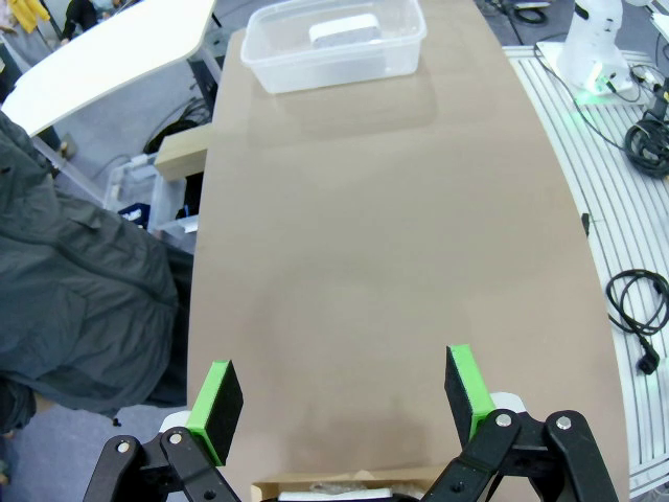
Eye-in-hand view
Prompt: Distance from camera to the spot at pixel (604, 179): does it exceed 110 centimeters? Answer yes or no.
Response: No

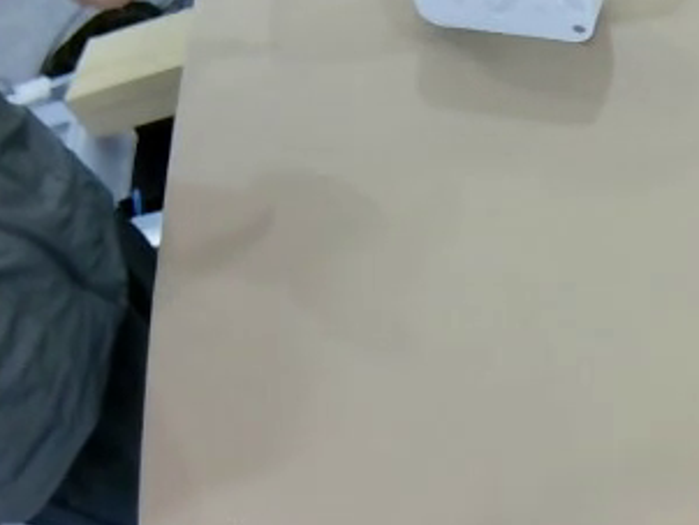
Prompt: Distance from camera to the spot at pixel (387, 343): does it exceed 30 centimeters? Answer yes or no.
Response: Yes

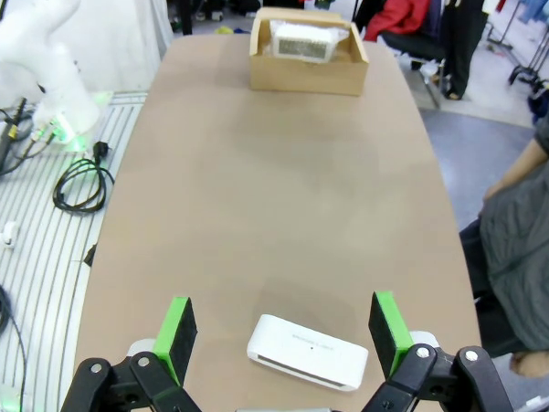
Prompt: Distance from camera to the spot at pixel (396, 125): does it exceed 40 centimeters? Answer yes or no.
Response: Yes

